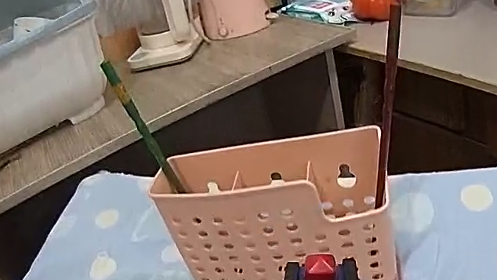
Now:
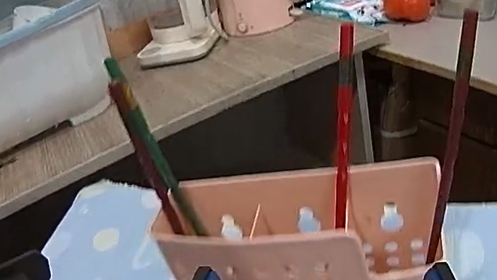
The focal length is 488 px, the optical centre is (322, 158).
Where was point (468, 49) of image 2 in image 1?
[395, 34]
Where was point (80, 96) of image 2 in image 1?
[78, 97]
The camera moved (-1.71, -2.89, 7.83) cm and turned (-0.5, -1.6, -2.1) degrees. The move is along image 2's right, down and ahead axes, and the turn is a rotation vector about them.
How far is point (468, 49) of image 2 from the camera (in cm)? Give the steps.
Match in image 1: (395, 34)
Lens distortion: too large to triangulate
Depth by eye: about 26.1 cm
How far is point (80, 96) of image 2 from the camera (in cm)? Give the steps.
Match in image 1: (78, 97)
Lens distortion: too large to triangulate
Depth by eye: about 66.0 cm
